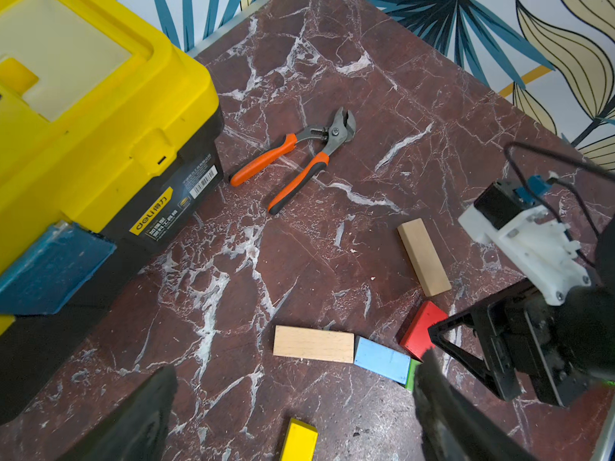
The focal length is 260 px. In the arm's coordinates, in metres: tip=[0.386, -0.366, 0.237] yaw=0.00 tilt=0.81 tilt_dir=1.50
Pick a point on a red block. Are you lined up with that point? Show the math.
Red block: at (415, 341)
Where the gripper would land if it went straight down: (279, 342)
Gap right in the picture ≈ 0.157 m
Gap up in the picture ≈ 0.000 m
Picture right, in the arm's axes = (cos(yaw), sin(yaw)) = (cos(0.00), sin(0.00)) = (1.000, 0.000)
Picture up, in the arm's axes = (-sin(yaw), cos(yaw)) = (0.000, 1.000)
Move = gap right × picture right + gap up × picture up = 0.157 × (1.000, 0.000) + 0.000 × (0.000, 1.000) = (0.157, 0.000) m
New position = tip + move = (0.386, -0.366) + (0.157, 0.000) = (0.543, -0.366) m
Distance to move = √(0.157² + 0.000²) = 0.157 m
Lined up (within 0.02 m)? 0.157 ≥ 0.02, so no
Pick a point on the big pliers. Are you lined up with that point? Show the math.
Big pliers: at (338, 133)
Where the gripper would land if it went straight down: (279, 342)
Gap right in the picture ≈ 0.081 m
Gap up in the picture ≈ 0.261 m
Picture right, in the arm's axes = (cos(yaw), sin(yaw)) = (cos(0.00), sin(0.00)) = (1.000, 0.000)
Picture up, in the arm's axes = (-sin(yaw), cos(yaw)) = (0.000, 1.000)
Move = gap right × picture right + gap up × picture up = 0.081 × (1.000, 0.000) + 0.261 × (0.000, 1.000) = (0.081, 0.261) m
New position = tip + move = (0.386, -0.366) + (0.081, 0.261) = (0.467, -0.105) m
Distance to move = √(0.081² + 0.261²) = 0.273 m
Lined up (within 0.02 m)? 0.273 ≥ 0.02, so no
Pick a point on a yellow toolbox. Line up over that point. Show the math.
Yellow toolbox: at (75, 117)
Where the gripper would land if it went straight down: (279, 342)
Gap right in the picture ≈ -0.137 m
Gap up in the picture ≈ 0.134 m
Picture right, in the arm's axes = (cos(yaw), sin(yaw)) = (cos(0.00), sin(0.00)) = (1.000, 0.000)
Picture up, in the arm's axes = (-sin(yaw), cos(yaw)) = (0.000, 1.000)
Move = gap right × picture right + gap up × picture up = -0.137 × (1.000, 0.000) + 0.134 × (0.000, 1.000) = (-0.137, 0.134) m
New position = tip + move = (0.386, -0.366) + (-0.137, 0.134) = (0.249, -0.232) m
Distance to move = √((-0.137)² + 0.134²) = 0.192 m
Lined up already (within 0.02 m)? 0.192 ≥ 0.02, so no
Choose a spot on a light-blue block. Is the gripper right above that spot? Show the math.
Light-blue block: at (379, 359)
Where the gripper would land if it went straight down: (279, 342)
Gap right in the picture ≈ 0.113 m
Gap up in the picture ≈ -0.017 m
Picture right, in the arm's axes = (cos(yaw), sin(yaw)) = (cos(0.00), sin(0.00)) = (1.000, 0.000)
Picture up, in the arm's axes = (-sin(yaw), cos(yaw)) = (0.000, 1.000)
Move = gap right × picture right + gap up × picture up = 0.113 × (1.000, 0.000) + (-0.017) × (0.000, 1.000) = (0.113, -0.017) m
New position = tip + move = (0.386, -0.366) + (0.113, -0.017) = (0.499, -0.383) m
Distance to move = √(0.113² + (-0.017)²) = 0.114 m
Lined up (within 0.02 m)? 0.114 ≥ 0.02, so no
